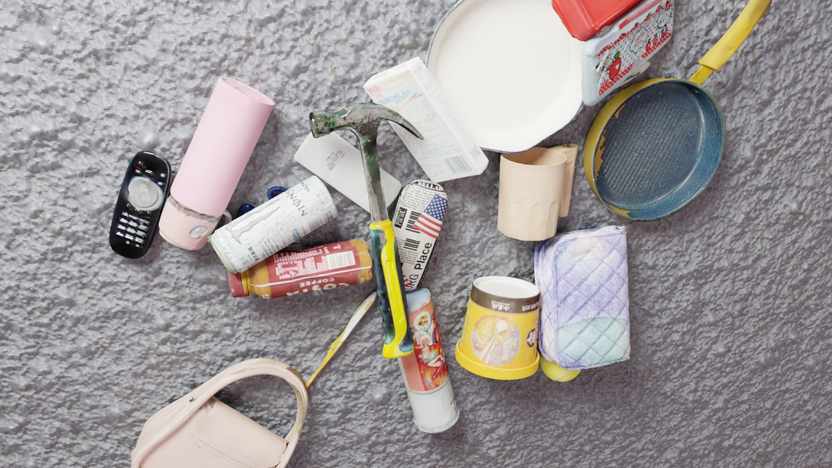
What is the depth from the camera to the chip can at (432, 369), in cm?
85.5
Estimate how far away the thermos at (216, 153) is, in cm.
69.3
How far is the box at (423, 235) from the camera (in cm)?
79.3
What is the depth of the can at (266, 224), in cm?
71.3
